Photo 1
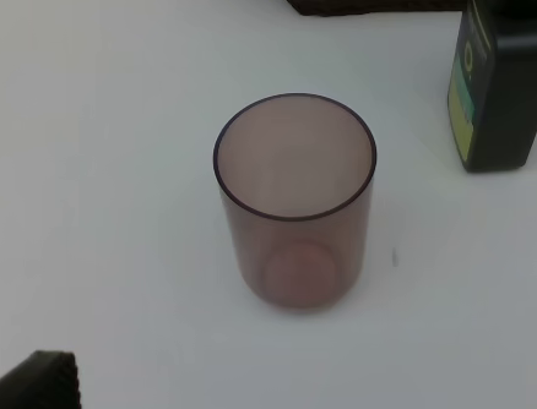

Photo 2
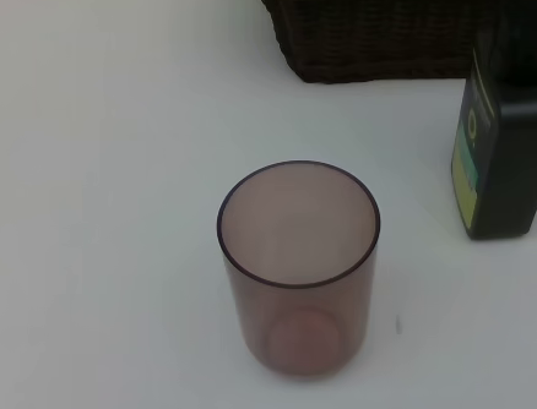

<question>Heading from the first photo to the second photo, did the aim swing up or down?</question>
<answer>Up.</answer>
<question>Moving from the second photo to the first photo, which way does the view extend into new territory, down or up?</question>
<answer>Down.</answer>
